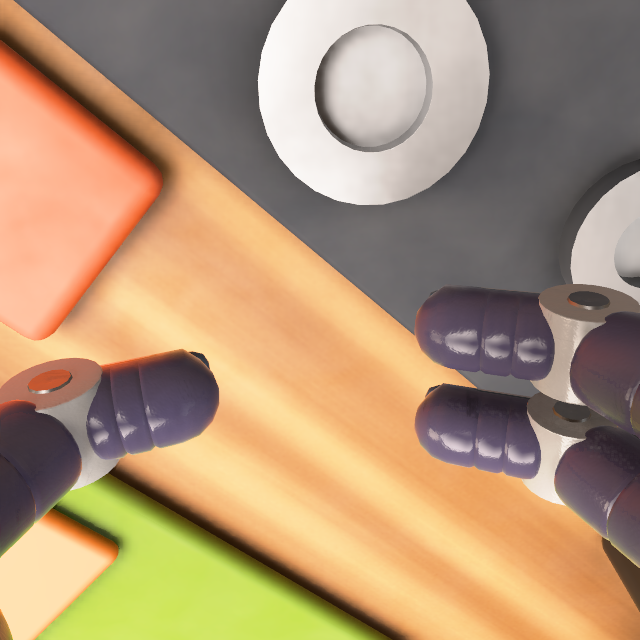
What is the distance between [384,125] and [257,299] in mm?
75

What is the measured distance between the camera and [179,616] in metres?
0.260

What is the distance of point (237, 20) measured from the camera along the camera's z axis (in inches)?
6.22

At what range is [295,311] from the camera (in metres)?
0.206

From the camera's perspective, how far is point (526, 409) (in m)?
0.107

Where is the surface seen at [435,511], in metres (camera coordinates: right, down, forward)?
(0.053, 0.087, 0.251)

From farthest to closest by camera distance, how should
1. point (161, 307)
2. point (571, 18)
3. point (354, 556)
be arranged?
point (354, 556) > point (161, 307) > point (571, 18)

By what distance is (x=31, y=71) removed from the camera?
6.24 inches

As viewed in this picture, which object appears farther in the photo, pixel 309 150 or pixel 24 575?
pixel 24 575

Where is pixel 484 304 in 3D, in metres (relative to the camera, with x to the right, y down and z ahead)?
(0.029, -0.003, 0.099)

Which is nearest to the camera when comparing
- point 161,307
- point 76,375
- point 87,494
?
point 76,375

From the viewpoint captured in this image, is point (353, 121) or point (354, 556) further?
point (354, 556)

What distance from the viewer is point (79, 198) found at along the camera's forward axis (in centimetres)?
17.0

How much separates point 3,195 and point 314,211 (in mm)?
96

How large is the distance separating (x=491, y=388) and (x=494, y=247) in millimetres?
58

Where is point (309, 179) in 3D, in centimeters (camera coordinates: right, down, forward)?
(-0.3, -4.3, 16.8)

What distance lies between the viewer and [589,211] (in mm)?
174

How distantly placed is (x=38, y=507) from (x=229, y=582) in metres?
0.183

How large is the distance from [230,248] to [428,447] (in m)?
0.111

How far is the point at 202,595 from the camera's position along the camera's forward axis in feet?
0.833

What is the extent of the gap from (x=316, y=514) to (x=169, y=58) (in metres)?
0.193

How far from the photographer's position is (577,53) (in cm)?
16.3

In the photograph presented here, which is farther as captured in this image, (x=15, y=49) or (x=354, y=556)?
(x=354, y=556)
